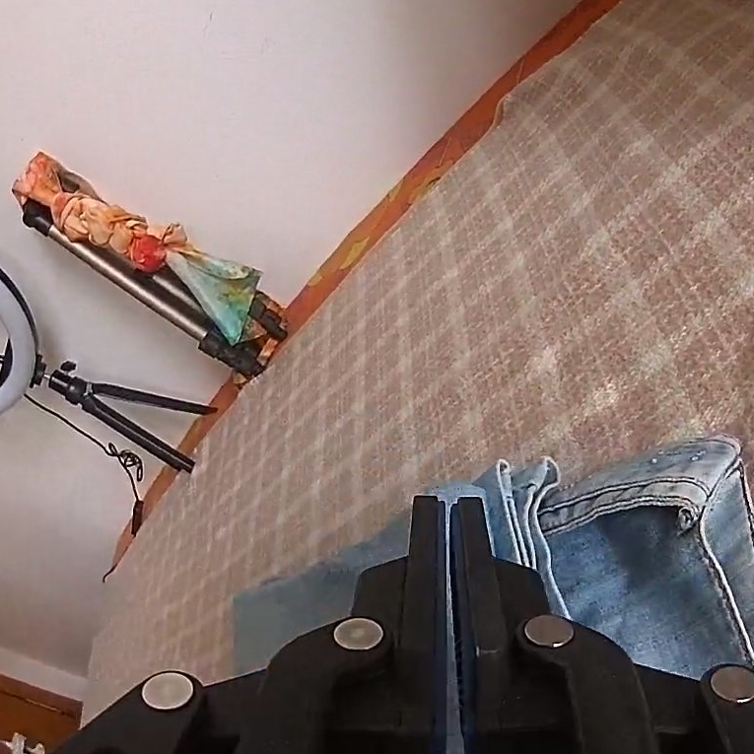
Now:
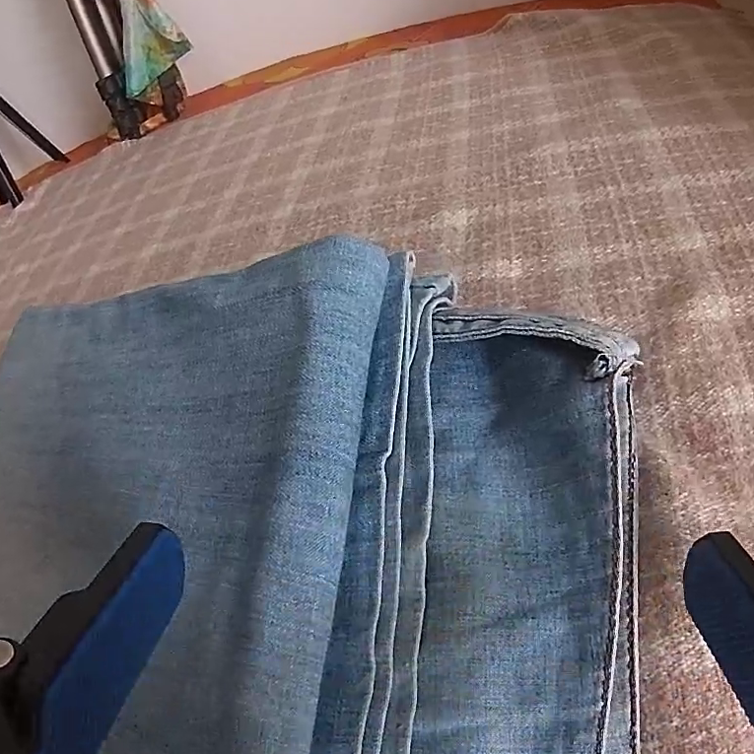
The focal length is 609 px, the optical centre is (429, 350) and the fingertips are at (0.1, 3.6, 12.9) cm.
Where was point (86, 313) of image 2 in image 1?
[283, 591]
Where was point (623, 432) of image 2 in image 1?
[730, 562]
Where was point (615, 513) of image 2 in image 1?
[743, 639]
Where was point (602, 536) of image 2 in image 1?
[740, 661]
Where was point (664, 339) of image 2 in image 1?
out of view
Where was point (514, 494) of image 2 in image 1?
[662, 641]
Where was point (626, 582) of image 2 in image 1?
out of view
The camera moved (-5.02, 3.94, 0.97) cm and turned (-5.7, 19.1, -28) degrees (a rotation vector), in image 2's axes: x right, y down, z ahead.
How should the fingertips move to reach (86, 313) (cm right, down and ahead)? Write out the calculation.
In image 1: (283, 591)
Lens distortion: too large to triangulate
Estimated depth ≈ 22.3 cm
Right of the camera ≈ -14.3 cm
Down from the camera ≈ -1.5 cm
Offset = (right, down, depth) - fingertips = (-14.3, -1.5, 22.3) - (0.1, 3.6, 12.9) = (-14.4, -5.1, 9.4) cm
Between the fingers? no
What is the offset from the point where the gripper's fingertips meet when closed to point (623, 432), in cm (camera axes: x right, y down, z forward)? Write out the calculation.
In image 1: (730, 562)
Lens distortion: large, but it has little effect on this depth
With the camera's turn undone = (730, 562) rotated by (5.7, -19.1, 28) degrees = (404, 543)
Disparity in x = 404 - 623 = -219 px
Pixels from centre = 404 - 429 = -25 px
Depth = (focal length · move right - pixels from centre · move ahead) / disparity = (609 · (-5.02) - (-25) · 0.97) / (-219) = (-3057.18 - (-24.25)) / (-219) = -3032.93 / (-219) = 13.8 cm
Right of the camera ≈ 4.6 cm
Down from the camera ≈ 1.9 cm
Offset = (right, down, depth) - fingertips = (4.6, 1.9, 13.8) - (0.1, 3.6, 12.9) = (4.5, -1.7, 0.9) cm
Between the fingers? maybe
